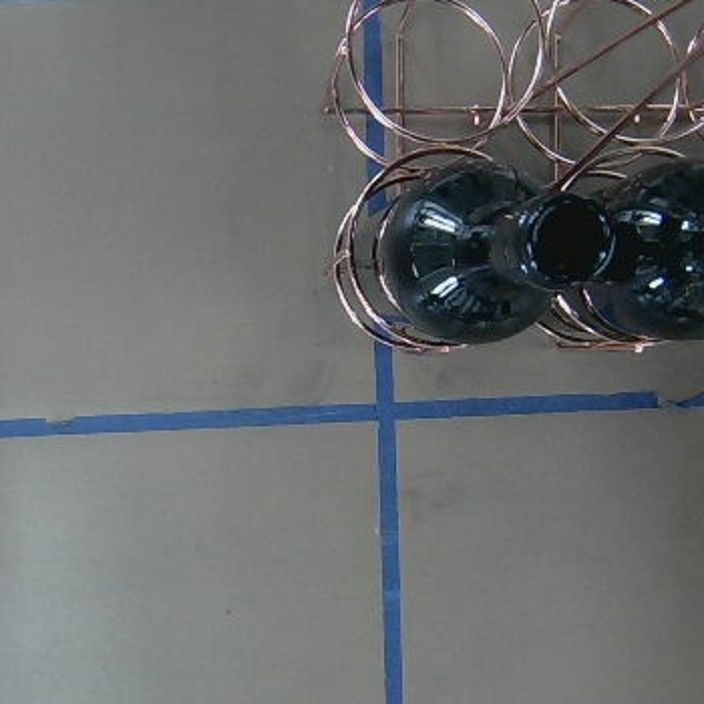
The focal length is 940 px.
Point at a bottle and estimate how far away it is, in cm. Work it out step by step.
Pixel: (477, 246)
Opposite edges: (436, 172), (542, 314)
Apparent size = sqrt((542 - 436)^2 + (314 - 172)^2) = 177 px
Actual size: about 6.7 cm
Depth = focal length * actual size / apparent size = 940 * 6.7 / 177 = 35.6 cm
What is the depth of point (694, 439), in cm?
52.9
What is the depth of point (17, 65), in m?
0.510
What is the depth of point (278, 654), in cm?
53.1
